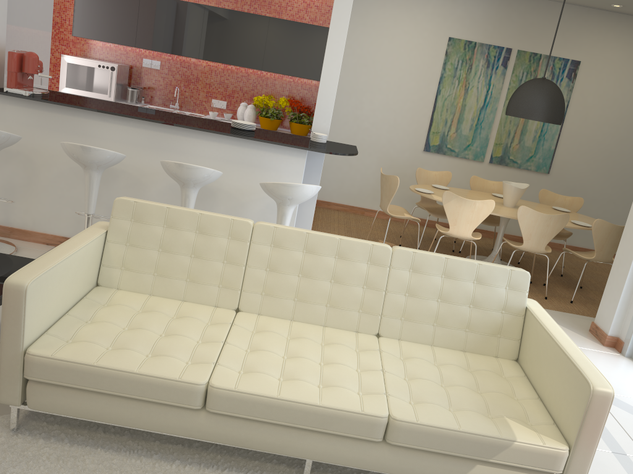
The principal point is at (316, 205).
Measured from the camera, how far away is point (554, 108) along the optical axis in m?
5.66

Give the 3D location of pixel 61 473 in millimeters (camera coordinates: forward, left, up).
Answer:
(2255, 1051, -1107)

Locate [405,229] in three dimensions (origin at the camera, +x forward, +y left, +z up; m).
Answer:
(7.26, -1.18, -0.33)

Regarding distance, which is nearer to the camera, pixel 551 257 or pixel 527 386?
pixel 527 386

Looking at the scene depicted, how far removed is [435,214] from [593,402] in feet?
13.9

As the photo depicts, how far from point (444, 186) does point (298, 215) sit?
247 cm

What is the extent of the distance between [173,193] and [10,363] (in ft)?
7.46

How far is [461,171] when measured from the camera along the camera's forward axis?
7460 millimetres

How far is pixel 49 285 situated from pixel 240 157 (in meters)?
2.15

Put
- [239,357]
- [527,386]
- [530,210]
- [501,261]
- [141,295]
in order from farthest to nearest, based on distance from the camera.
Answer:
[501,261]
[530,210]
[141,295]
[527,386]
[239,357]

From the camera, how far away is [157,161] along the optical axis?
440 cm

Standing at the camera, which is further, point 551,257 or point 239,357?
point 551,257

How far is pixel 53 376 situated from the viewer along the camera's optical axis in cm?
231

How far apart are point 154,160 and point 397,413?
9.58 feet

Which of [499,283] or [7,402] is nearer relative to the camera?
[7,402]

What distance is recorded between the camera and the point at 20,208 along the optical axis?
453cm

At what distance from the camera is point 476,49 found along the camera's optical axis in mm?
7073

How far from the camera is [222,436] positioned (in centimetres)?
236

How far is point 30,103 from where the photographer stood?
4.33 meters

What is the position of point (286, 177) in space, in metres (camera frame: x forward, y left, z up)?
(4.39, 0.24, 0.22)

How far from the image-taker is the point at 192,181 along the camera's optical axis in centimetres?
391

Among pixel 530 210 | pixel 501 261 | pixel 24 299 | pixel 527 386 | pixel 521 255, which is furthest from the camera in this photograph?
pixel 521 255

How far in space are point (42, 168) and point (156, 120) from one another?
1.08 meters
